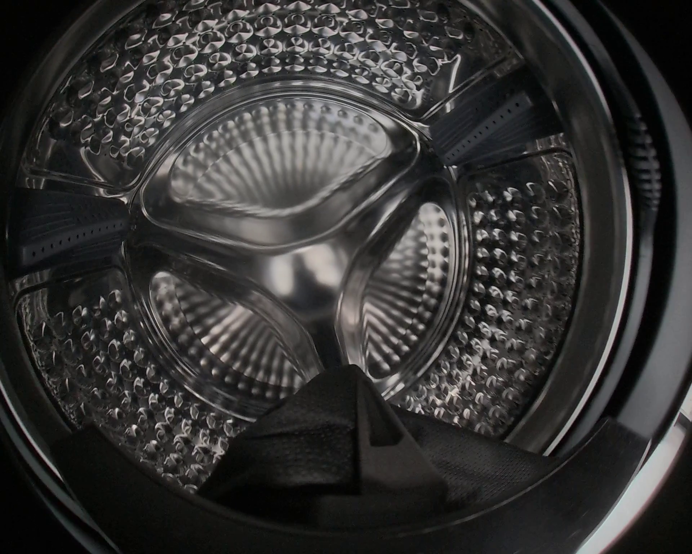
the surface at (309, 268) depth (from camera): 205mm
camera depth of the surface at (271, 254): 192mm
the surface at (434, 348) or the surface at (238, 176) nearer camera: the surface at (238, 176)
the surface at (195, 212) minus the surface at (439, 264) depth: -102mm
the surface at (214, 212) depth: 175mm
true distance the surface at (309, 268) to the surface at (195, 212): 148mm
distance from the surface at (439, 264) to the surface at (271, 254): 239mm
